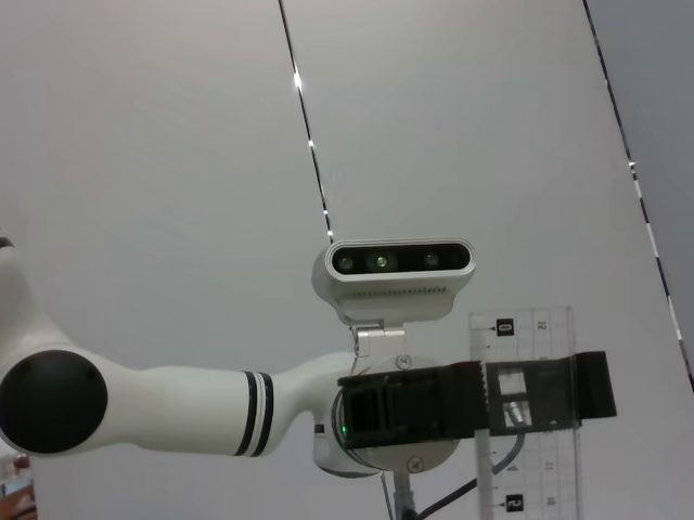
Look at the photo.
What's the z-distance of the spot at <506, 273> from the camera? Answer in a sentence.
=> The camera is 820 mm from the spot at <506, 273>.
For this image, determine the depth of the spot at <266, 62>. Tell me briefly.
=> Close to 816 mm.
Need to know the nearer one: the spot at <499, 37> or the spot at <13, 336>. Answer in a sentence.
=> The spot at <13, 336> is nearer.
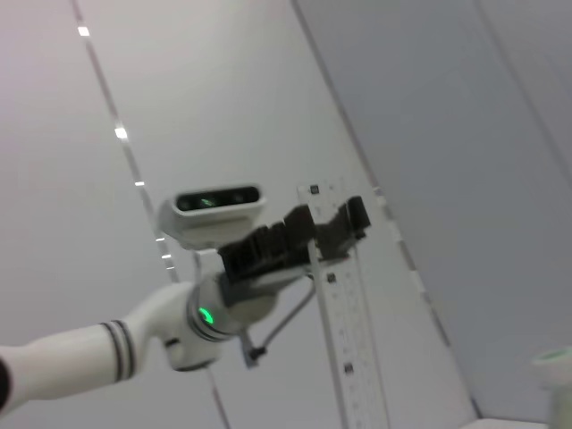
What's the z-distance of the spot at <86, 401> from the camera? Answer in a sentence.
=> The camera is 797 mm from the spot at <86, 401>.
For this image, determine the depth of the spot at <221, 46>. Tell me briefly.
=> Close to 998 mm.
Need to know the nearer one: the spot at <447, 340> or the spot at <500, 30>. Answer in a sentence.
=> The spot at <500, 30> is nearer.
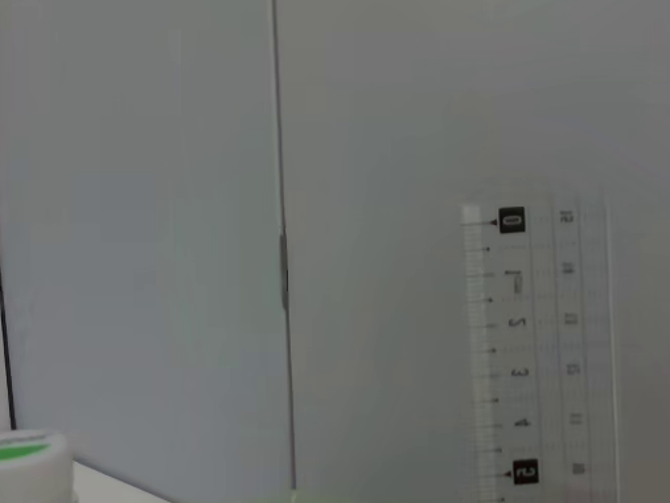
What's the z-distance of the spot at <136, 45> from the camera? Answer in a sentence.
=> The camera is 577 mm from the spot at <136, 45>.
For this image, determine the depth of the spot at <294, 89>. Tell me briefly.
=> Close to 474 mm.
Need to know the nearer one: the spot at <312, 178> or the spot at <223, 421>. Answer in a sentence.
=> The spot at <312, 178> is nearer.
